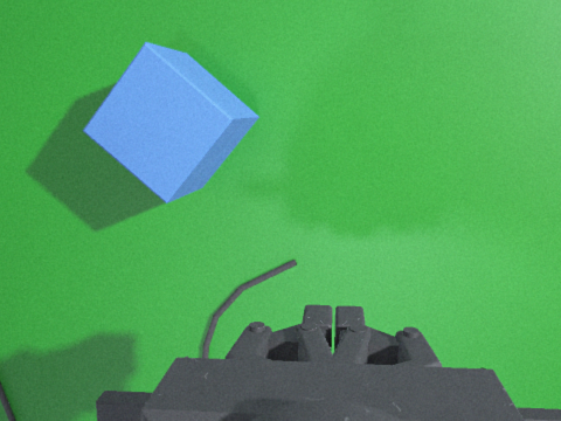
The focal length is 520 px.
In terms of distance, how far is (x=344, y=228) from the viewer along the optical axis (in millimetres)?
270

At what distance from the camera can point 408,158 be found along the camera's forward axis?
257 millimetres

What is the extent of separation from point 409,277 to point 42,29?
0.23 m

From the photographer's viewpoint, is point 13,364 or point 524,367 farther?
point 13,364

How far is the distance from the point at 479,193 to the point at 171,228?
163mm

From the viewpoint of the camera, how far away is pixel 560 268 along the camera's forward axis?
0.25 metres

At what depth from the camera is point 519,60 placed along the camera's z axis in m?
0.24

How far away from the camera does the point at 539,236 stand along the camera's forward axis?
0.25 metres

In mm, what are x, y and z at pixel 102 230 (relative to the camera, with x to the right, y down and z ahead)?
(-99, 11, 297)

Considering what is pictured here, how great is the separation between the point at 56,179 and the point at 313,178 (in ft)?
0.47

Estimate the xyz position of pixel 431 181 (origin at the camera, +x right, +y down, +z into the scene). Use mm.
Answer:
(76, -14, 257)

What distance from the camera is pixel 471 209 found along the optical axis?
0.26 metres

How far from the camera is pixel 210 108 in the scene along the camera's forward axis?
0.727ft

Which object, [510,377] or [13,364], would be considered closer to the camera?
[510,377]

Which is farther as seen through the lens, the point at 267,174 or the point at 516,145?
the point at 267,174

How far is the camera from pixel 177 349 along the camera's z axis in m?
0.30

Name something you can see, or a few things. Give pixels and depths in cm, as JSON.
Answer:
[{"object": "cube", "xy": [170, 122], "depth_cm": 22.6}]

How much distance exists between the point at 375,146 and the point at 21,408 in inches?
10.51
